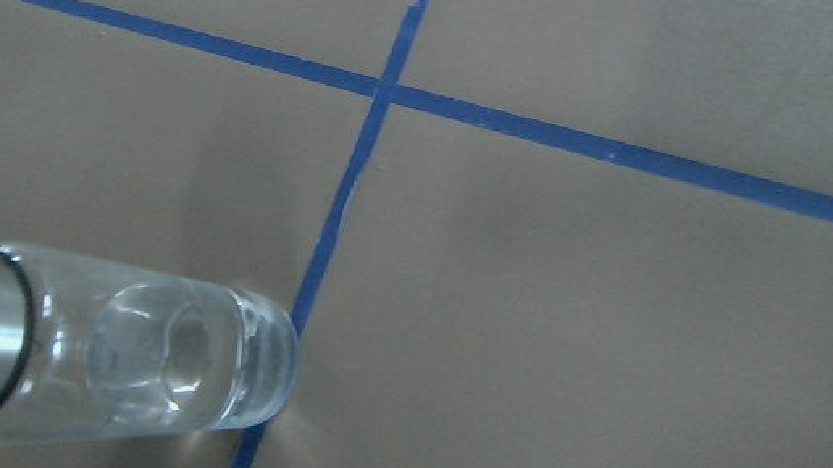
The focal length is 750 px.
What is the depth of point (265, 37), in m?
0.396
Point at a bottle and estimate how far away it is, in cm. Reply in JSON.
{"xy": [39, 344], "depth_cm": 21.7}
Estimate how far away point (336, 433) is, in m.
0.326
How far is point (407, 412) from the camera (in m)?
0.320
